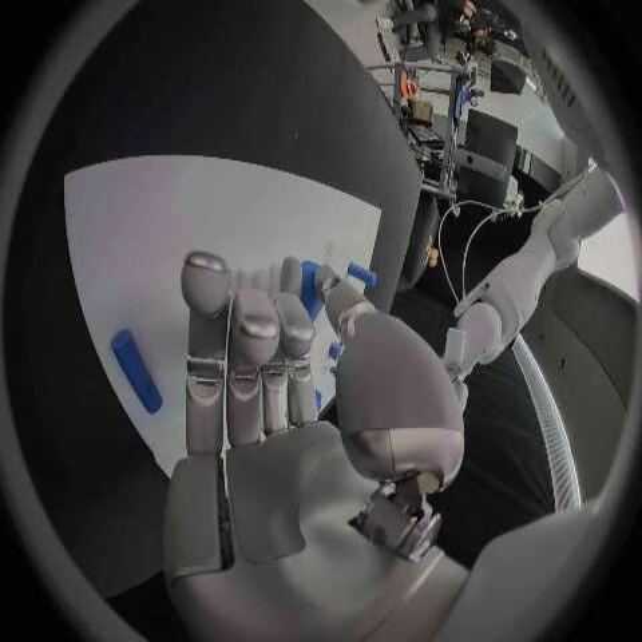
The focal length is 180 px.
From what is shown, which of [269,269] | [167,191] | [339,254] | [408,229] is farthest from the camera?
[408,229]

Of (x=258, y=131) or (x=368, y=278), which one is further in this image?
(x=368, y=278)

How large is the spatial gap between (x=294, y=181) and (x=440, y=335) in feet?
7.172

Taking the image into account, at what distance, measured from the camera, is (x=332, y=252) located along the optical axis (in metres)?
0.218

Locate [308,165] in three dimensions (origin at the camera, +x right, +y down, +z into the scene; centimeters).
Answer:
(-0.7, -11.8, 14.6)

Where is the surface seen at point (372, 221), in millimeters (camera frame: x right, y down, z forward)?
(97, -136, 281)

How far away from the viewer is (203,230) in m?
0.099

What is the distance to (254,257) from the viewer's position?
0.139 m

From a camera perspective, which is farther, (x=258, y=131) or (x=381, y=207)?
(x=381, y=207)

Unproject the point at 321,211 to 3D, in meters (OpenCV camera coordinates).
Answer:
(0.006, -0.093, 0.179)

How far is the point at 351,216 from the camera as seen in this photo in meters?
0.223

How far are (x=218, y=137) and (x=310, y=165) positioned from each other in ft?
0.300

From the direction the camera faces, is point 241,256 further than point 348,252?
No

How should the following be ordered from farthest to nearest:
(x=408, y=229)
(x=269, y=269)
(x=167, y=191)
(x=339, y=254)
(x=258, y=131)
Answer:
(x=408, y=229)
(x=339, y=254)
(x=269, y=269)
(x=258, y=131)
(x=167, y=191)

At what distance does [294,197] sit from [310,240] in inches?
1.71

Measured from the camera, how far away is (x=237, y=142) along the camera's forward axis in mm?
93

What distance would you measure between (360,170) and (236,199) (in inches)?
7.18

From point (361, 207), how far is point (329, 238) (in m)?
0.082

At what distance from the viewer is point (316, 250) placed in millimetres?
194

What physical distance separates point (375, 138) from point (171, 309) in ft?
0.986

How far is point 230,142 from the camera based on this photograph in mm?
89

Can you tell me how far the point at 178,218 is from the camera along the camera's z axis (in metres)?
0.083

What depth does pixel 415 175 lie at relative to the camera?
1.321 feet
